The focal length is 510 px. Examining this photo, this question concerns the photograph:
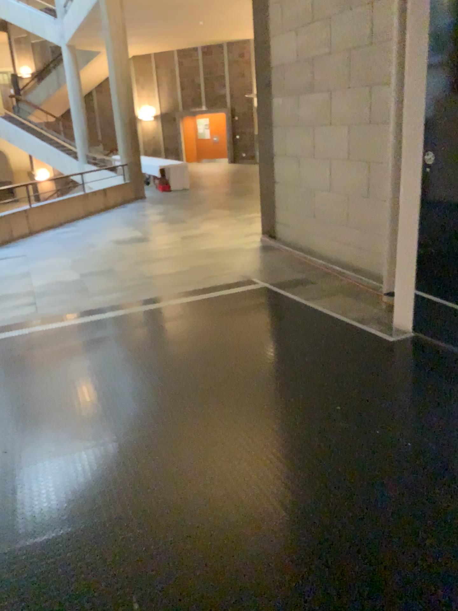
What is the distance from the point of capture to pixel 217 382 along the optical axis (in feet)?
11.1

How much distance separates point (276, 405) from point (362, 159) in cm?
267

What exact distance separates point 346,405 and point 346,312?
1712mm

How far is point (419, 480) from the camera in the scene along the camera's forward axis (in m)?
2.26

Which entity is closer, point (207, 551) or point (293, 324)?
point (207, 551)

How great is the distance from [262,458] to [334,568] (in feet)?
2.46

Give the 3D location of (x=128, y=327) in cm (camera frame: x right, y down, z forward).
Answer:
(-90, 26, 464)

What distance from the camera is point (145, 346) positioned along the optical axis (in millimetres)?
4145

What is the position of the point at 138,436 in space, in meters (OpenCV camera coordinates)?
(-0.50, 0.76, 2.83)

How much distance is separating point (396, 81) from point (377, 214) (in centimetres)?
118

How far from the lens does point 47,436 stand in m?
2.93

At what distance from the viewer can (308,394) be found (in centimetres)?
315

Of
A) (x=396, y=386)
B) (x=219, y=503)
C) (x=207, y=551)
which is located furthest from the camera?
(x=396, y=386)

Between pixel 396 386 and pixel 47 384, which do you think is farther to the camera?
pixel 47 384

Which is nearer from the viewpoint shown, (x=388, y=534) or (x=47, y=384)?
(x=388, y=534)

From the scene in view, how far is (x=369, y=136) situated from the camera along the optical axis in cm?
451

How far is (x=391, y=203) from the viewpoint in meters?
4.50

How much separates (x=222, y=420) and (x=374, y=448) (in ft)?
2.83

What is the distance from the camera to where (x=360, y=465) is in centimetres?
239

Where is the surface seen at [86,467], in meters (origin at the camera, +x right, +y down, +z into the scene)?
(-0.72, 0.85, 2.58)

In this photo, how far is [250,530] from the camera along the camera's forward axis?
2057 mm

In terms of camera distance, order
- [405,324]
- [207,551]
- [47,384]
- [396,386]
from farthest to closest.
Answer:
[405,324] → [47,384] → [396,386] → [207,551]

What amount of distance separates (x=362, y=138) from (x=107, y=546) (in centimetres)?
390
